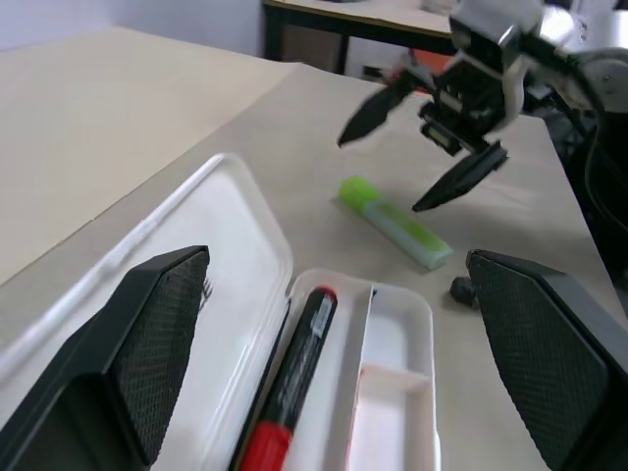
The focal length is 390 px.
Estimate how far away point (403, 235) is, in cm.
30.2
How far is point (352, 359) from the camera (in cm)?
21.8
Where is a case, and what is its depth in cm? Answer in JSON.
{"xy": [369, 409], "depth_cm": 19.5}
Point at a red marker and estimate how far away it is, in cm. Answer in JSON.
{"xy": [267, 450], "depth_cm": 16.1}
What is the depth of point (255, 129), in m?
0.437
